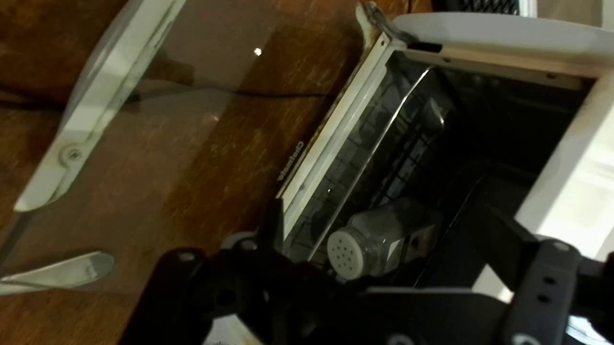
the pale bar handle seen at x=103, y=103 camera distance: 19.0 cm
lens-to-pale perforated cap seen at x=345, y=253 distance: 28.0 cm
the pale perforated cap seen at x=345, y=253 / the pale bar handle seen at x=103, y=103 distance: 19.5 cm
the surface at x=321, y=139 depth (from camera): 30.5 cm
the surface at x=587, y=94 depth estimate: 21.5 cm
